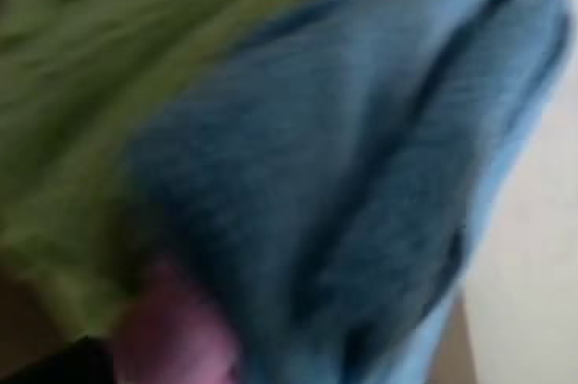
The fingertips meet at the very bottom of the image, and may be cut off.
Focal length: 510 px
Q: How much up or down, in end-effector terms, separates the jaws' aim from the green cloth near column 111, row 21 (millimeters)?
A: up by 55 millimetres
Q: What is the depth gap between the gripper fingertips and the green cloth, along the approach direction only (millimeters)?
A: 49 millimetres
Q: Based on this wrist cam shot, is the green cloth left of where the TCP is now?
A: yes
